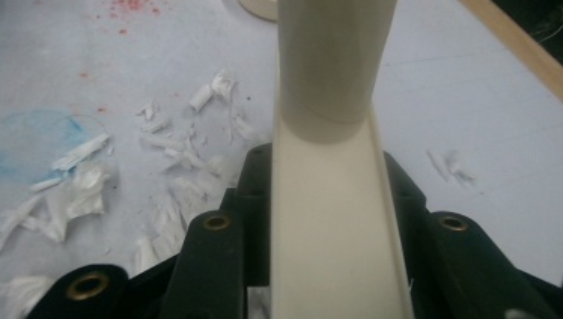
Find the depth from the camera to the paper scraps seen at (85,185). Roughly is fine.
15 cm
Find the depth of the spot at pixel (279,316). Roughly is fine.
6 cm
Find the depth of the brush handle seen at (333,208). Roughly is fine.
8 cm
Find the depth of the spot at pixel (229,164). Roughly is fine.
18 cm
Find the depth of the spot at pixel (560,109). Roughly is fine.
27 cm
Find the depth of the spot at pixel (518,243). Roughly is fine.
19 cm
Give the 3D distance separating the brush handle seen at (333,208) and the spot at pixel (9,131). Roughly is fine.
17 cm
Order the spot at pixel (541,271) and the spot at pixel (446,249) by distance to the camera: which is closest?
the spot at pixel (446,249)
